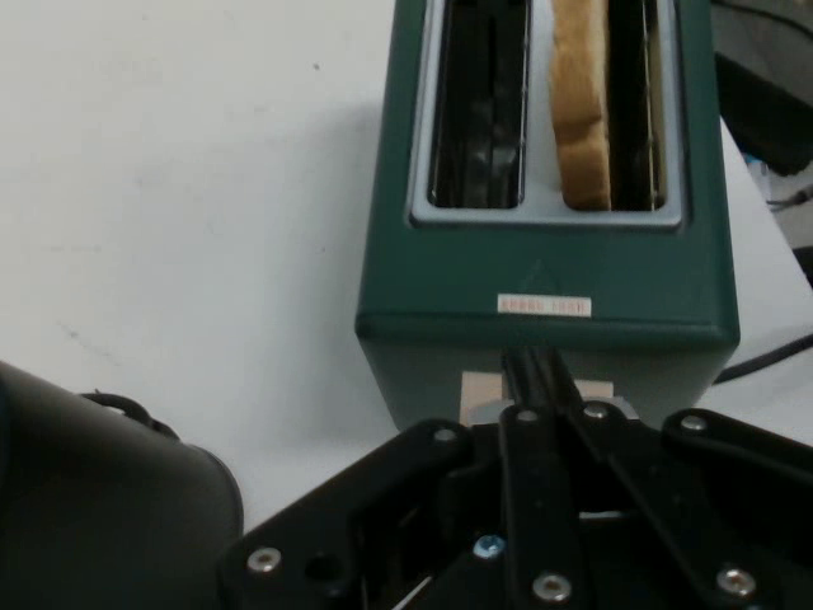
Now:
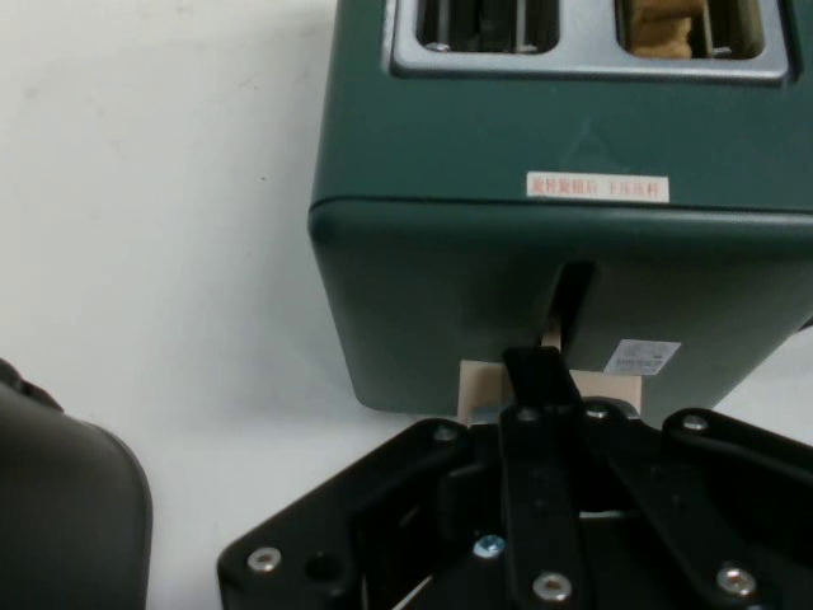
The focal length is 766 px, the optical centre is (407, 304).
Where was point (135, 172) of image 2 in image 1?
[226, 246]
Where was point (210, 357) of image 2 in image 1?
[285, 395]
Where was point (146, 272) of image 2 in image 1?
[236, 327]
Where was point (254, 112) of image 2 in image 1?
[318, 195]
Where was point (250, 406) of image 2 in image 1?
[317, 433]
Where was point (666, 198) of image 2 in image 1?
[589, 313]
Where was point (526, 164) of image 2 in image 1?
[498, 288]
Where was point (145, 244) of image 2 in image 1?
[235, 305]
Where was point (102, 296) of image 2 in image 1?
[203, 347]
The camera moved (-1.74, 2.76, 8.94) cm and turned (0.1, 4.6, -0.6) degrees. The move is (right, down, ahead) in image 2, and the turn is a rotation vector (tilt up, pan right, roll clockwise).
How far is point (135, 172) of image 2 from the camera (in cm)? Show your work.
Same point in image 1: (226, 246)
Lens distortion: small
With the camera's turn undone = (226, 246) rotated by (-0.1, -4.6, 0.6) degrees = (160, 244)
Parallax in y = 244 - 172 = 72 px
Pixels from centre = 244 - 304 = -60 px
Depth = (focal length * move down - pixels from centre * move ahead) / parallax = (766 * 2.76 - (-60) * 8.94) / 72 = (2114.16 - (-536.4)) / 72 = 2650.56 / 72 = 36.8 cm
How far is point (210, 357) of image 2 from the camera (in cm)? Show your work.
Same point in image 1: (285, 395)
Lens distortion: small
With the camera's turn undone = (285, 395) rotated by (-0.1, -4.6, 0.6) degrees = (220, 396)
Parallax in y = 396 - 357 = 39 px
Pixels from centre = 396 - 304 = 92 px
Depth = (focal length * move down - pixels from centre * move ahead) / parallax = (766 * 2.76 - 92 * 8.94) / 39 = (2114.16 - 822.48) / 39 = 1291.68 / 39 = 33.1 cm
